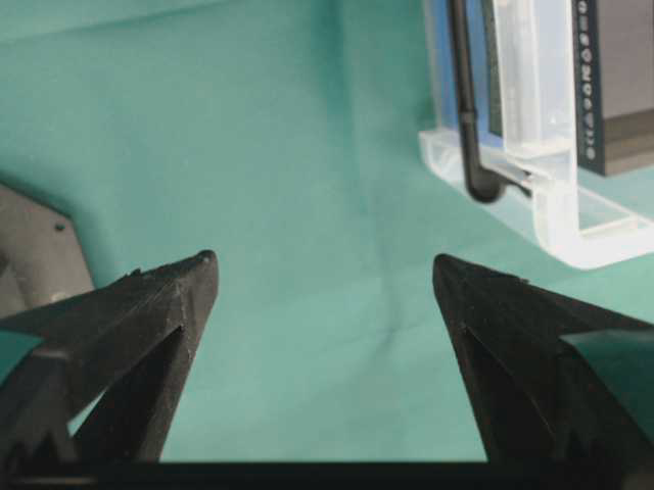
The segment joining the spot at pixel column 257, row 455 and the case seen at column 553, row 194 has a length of 306 mm.
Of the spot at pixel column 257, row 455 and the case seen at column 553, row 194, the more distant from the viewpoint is the spot at pixel column 257, row 455.
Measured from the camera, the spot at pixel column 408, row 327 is 474 mm away.
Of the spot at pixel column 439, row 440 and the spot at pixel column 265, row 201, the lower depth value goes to the spot at pixel column 265, row 201.
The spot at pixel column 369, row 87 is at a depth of 406 mm.
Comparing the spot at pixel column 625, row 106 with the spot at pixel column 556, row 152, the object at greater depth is the spot at pixel column 625, row 106.
